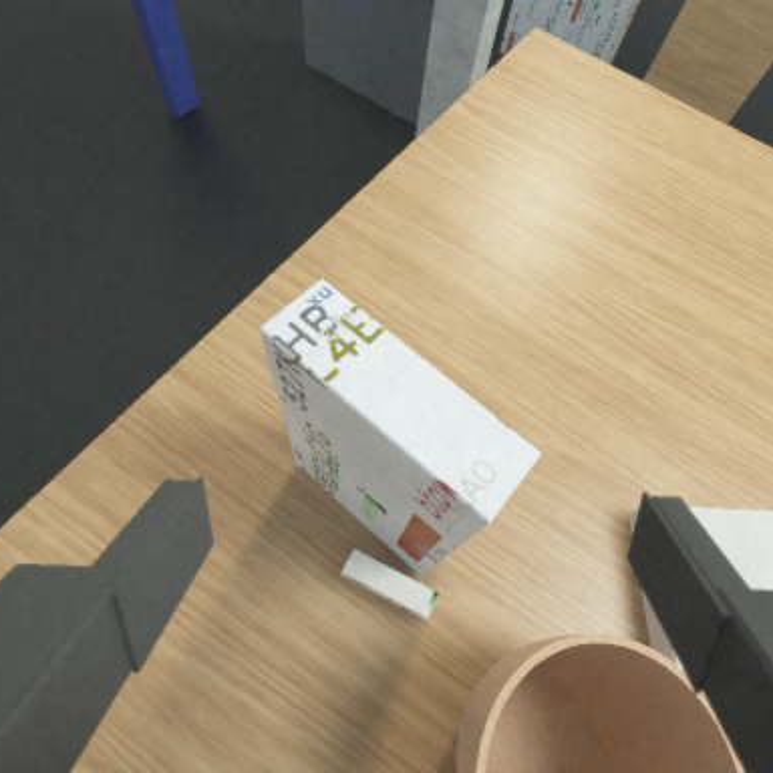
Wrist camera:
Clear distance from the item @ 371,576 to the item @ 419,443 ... 0.6 cm
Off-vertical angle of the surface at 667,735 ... 7°
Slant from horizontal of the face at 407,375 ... 0°
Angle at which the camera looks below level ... 64°
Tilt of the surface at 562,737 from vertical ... 90°
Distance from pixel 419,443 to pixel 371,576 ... 14.0 cm
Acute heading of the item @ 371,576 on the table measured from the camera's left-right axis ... 28°
